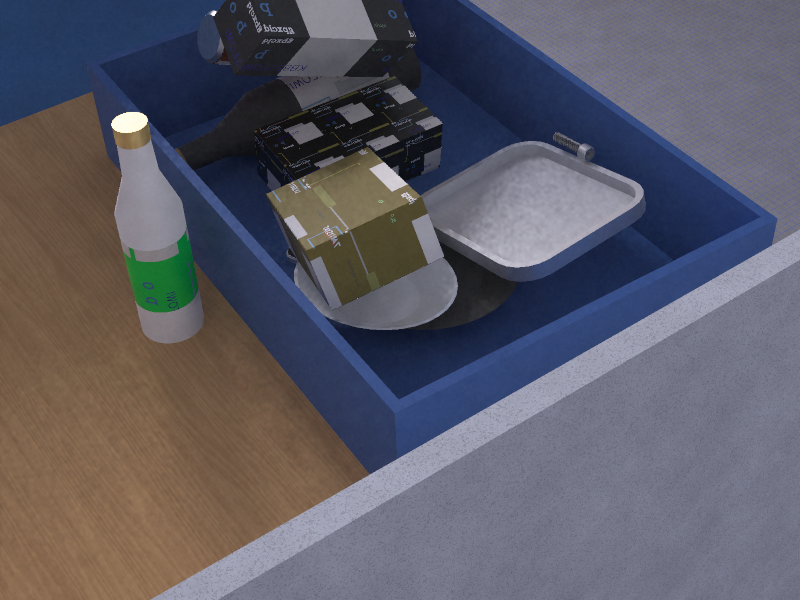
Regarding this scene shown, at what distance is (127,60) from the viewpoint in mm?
1343

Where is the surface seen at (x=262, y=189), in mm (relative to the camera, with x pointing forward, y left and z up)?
(1352, 147, 118)

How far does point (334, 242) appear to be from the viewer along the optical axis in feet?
3.423

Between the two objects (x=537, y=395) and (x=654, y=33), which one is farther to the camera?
(x=654, y=33)

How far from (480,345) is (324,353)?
188 millimetres

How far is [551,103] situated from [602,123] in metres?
0.083

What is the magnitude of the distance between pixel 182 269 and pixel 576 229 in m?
0.365

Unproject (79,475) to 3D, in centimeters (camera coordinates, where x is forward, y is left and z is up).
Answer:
(107.5, 27.3, -15.0)

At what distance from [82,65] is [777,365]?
3.519 feet

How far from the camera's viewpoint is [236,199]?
4.399 feet

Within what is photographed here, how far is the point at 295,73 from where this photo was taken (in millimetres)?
1284

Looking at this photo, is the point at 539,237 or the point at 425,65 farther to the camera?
the point at 425,65

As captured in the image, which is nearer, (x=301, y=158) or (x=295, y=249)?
(x=295, y=249)

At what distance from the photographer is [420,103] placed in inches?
52.93

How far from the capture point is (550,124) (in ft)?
4.391

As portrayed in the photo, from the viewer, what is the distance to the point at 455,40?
1438 mm

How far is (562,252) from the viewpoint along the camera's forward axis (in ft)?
3.706
